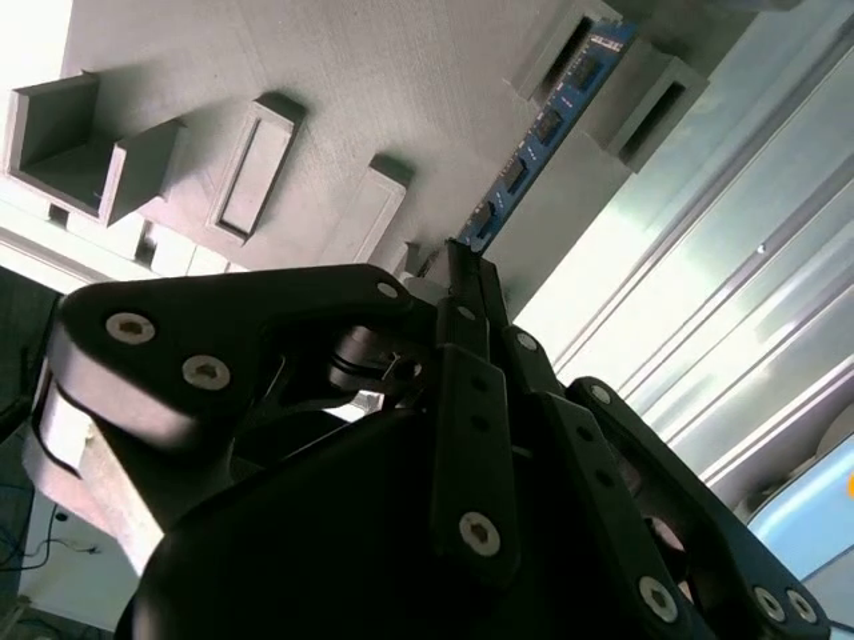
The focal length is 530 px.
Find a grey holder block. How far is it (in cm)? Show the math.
Position in the image: (274, 119)
Endpoints: (224, 235), (283, 96)
Apparent span = √((283 - 224)² + (235 - 96)²) = 151 px
True span ≈ 5.9 cm
Distance from the camera = focal length × true span / apparent span = 530 × 5.9 / 151 = 20.7 cm
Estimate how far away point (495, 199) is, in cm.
17.2
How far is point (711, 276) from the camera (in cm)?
23.1
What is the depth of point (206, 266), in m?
0.245
